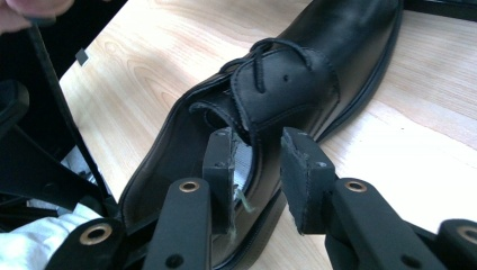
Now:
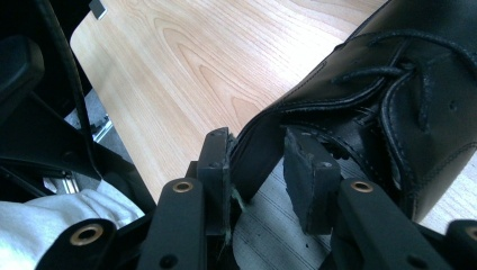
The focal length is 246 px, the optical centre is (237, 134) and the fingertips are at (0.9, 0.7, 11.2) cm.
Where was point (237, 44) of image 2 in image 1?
[191, 73]
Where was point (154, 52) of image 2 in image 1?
[126, 86]
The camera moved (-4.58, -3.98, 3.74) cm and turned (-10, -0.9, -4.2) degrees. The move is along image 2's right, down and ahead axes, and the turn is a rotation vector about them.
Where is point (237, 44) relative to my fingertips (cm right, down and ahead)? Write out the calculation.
In image 1: (191, 73)
Lens distortion: small
Corrected for the turn = (191, 73) rotated by (10, 0.9, 4.2) degrees = (199, 22)
Shift in x = 199 - 237 = -38 px
Pixels from centre = 199 - 237 = -38 px
Depth = (focal length * move right - pixels from centre * move ahead) / shift = (246 * (-4.58) - (-38) * 3.74) / (-38) = (-1126.68 - (-142.12)) / (-38) = -984.56 / (-38) = 25.9 cm
Right of the camera = (x - centre x) * depth / focal length = (237 - 237) * 25.9 / 246 = 0.0 cm
Down from the camera = (y - centre y) * depth / focal length = (44 - 134) * 25.9 / 246 = -9.5 cm
From the fingertips = (right, down, depth) - fingertips = (0.0, -9.5, 25.9) - (0.9, 0.7, 11.2) = (-0.9, -10.2, 14.7) cm
Between the fingers? no
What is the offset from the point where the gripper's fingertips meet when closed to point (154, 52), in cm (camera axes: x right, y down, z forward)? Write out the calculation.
In image 1: (126, 86)
Lens distortion: small
Corrected for the turn = (126, 86) rotated by (10, 0.9, 4.2) degrees = (130, 31)
Shift in x = 130 - 154 = -24 px
Pixels from centre = 130 - 237 = -107 px
Depth = (focal length * move right - pixels from centre * move ahead) / shift = (246 * (-4.58) - (-107) * 3.74) / (-24) = (-1126.68 - (-400.18)) / (-24) = -726.5 / (-24) = 30.3 cm
Right of the camera ~ -10.4 cm
Down from the camera ~ -10.3 cm
From the fingertips = (right, down, depth) - fingertips = (-10.4, -10.3, 30.3) - (0.9, 0.7, 11.2) = (-11.3, -11.0, 19.1) cm
Between the fingers? no
